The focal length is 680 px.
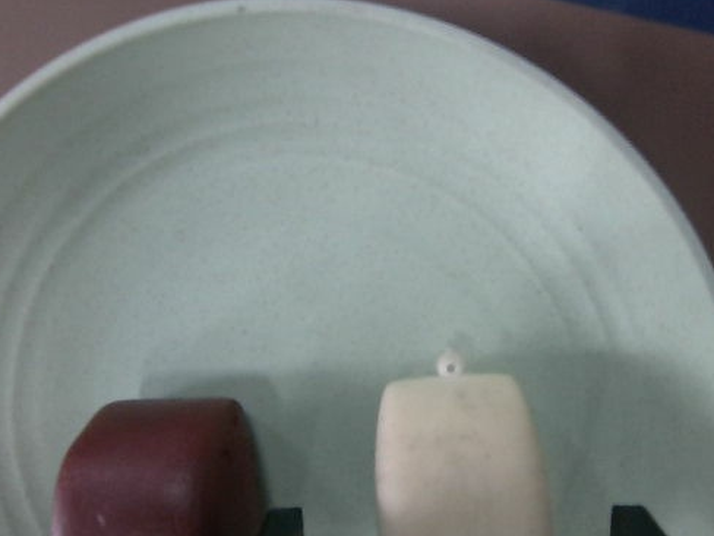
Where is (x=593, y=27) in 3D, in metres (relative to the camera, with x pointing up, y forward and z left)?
(0.057, 0.157, -0.055)

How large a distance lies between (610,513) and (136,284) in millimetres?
129

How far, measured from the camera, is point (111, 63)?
0.15 metres

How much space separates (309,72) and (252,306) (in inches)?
2.27

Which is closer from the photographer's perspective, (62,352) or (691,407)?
(691,407)

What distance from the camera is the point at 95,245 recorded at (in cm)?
16.9

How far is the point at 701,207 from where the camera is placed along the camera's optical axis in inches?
6.22

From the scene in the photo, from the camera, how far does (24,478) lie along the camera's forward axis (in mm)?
177

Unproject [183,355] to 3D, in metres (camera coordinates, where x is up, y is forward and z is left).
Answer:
(-0.022, 0.173, 0.043)

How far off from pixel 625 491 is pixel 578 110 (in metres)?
0.09

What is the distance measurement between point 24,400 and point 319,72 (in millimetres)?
110

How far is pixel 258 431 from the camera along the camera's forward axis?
172 mm

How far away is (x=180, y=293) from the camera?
0.17 m

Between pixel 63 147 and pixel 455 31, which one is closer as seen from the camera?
pixel 455 31

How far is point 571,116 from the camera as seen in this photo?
5.36 inches

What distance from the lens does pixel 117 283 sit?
17.1 centimetres

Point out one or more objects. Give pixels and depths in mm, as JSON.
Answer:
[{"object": "pale green plate", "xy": [294, 205], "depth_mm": 166}, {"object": "dark reddish-brown bun", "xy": [158, 504], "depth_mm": 140}, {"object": "cream-white bun", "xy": [464, 511], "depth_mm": 132}]
